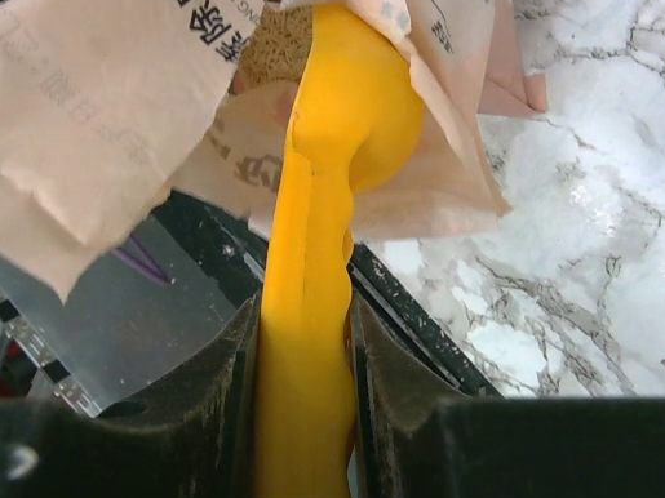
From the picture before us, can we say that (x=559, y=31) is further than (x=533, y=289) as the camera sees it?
No

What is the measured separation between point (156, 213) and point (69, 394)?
42.3 cm

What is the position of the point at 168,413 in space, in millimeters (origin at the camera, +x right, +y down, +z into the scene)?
(-22, 23, 69)

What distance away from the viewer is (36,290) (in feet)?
2.246

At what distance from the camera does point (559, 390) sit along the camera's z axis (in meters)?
0.347

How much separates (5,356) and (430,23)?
90.6cm

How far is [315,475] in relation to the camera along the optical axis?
10.2 centimetres

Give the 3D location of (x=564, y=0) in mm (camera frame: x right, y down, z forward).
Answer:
(119, -127, 255)

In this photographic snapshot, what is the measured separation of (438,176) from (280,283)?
0.092 m

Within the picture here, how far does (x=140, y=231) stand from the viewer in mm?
510

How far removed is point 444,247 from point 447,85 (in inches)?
6.88

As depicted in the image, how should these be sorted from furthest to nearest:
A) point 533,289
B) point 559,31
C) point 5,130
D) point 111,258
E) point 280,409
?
1. point 111,258
2. point 533,289
3. point 559,31
4. point 5,130
5. point 280,409

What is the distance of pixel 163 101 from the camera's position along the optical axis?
155mm

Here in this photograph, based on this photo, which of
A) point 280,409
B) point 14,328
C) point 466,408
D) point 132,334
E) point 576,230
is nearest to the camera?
point 466,408

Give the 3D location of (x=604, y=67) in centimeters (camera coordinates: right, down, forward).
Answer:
(14.1, -9.4, 25.8)

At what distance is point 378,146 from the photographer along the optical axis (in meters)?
0.174

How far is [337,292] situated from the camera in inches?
5.08

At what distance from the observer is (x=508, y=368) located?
0.360 meters

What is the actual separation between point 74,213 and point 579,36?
9.93 inches

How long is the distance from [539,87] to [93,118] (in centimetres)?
23.1

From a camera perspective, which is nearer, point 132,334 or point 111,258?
point 111,258

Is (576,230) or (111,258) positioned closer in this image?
(576,230)

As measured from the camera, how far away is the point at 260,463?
10.4 cm
